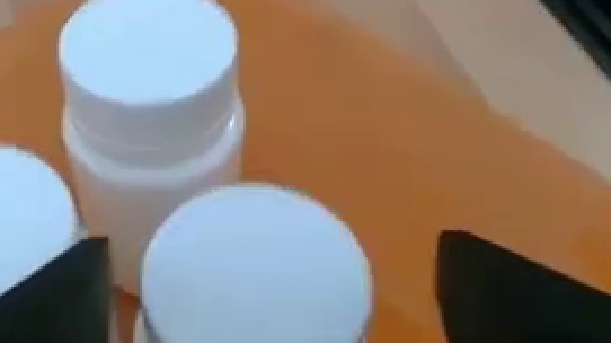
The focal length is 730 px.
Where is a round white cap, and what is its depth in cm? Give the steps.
Location: (253, 271)
Edges: (143, 287), (370, 287)
Size in the image = 370 - 143 = 227 px
Actual size: about 3.3 cm
Distance = focal length * actual size / size in the image = 730 * 3.3 / 227 = 10.6 cm
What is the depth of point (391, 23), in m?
0.246
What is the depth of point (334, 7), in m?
0.251
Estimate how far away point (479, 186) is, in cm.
20.2
